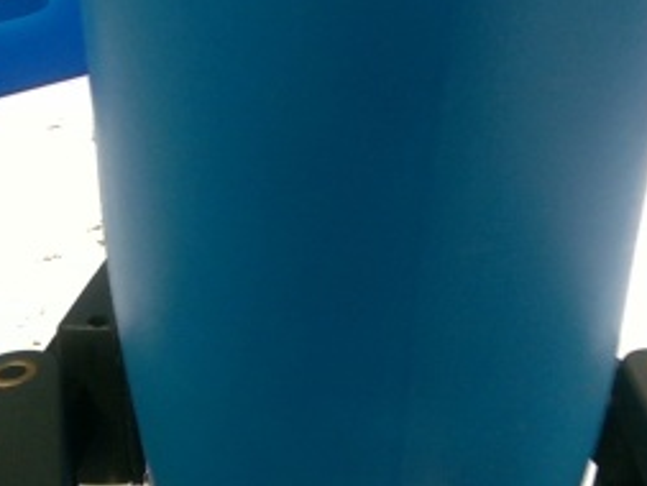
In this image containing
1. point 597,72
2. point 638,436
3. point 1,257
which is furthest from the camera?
point 1,257

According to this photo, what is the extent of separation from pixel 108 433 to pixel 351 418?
0.040 metres

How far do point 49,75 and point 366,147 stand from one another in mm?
409

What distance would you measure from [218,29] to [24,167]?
0.280 meters

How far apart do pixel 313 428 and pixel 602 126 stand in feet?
0.125

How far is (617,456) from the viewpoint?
76 millimetres

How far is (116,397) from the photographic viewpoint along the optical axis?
75 millimetres

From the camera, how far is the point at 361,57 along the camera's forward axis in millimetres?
42

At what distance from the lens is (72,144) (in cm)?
30.1

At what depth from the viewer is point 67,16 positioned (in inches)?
14.78

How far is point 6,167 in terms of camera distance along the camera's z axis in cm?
27.8

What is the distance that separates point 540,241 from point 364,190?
0.65 inches

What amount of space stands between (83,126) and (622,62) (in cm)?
32.6

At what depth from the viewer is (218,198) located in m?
0.049

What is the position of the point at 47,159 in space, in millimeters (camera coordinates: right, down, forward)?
(-149, -45, 285)

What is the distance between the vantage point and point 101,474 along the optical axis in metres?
0.077

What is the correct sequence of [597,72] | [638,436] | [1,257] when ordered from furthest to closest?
[1,257], [638,436], [597,72]

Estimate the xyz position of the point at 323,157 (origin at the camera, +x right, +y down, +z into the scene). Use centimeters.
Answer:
(0.0, -0.7, 4.6)

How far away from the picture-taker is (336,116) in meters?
0.045

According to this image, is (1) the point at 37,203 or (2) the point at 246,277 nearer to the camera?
(2) the point at 246,277

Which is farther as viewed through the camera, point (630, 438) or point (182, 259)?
point (630, 438)

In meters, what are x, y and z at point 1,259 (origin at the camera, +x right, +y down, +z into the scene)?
(-0.131, 0.007, 0.213)

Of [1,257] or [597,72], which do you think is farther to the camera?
[1,257]
